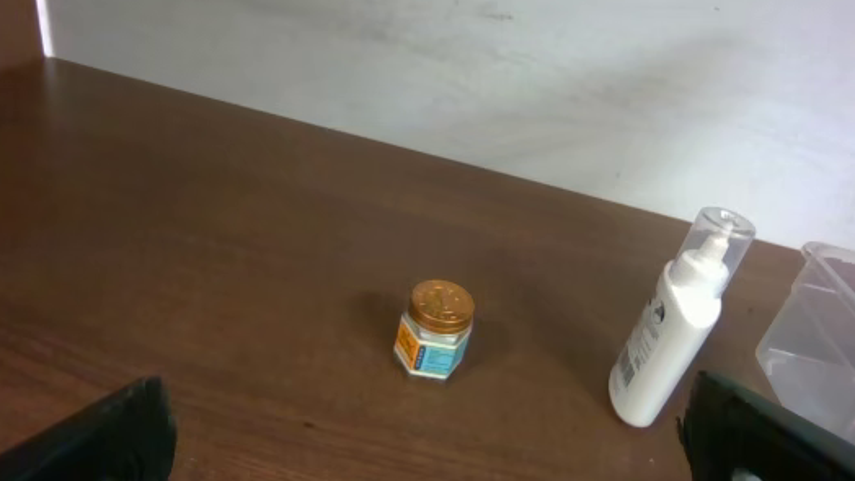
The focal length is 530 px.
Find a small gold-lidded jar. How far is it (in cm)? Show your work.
Position in the image: (434, 330)
Edge pixels: (419, 376), (450, 282)
Span in the image = sqrt((450 - 419)^2 + (376 - 282)^2) = 99 px
Physical span ≈ 6.0 cm
Distance from the camera = focal length * physical span / span in the image = 530 * 6.0 / 99 = 32.1 cm
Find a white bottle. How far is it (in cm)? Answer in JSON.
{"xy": [681, 313], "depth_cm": 28.1}
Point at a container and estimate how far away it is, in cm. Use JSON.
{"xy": [854, 353], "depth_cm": 30.9}
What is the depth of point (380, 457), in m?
0.27
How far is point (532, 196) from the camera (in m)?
0.59
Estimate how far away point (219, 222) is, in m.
0.43
